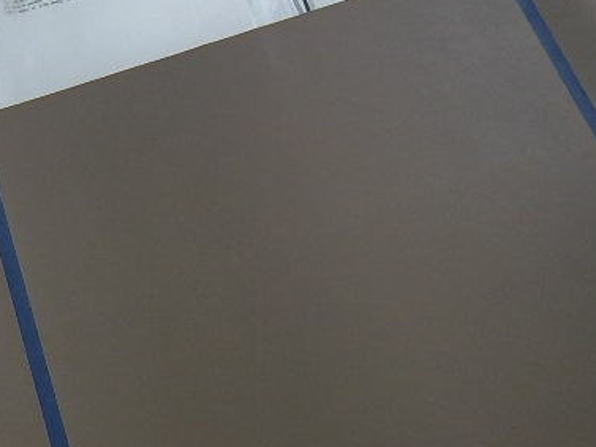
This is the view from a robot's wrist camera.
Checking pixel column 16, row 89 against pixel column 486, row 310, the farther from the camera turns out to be pixel column 16, row 89.
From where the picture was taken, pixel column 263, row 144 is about 508mm away.
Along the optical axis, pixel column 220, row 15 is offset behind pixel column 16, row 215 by 188mm.
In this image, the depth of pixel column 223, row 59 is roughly 534mm.
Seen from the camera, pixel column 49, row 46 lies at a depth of 658mm.
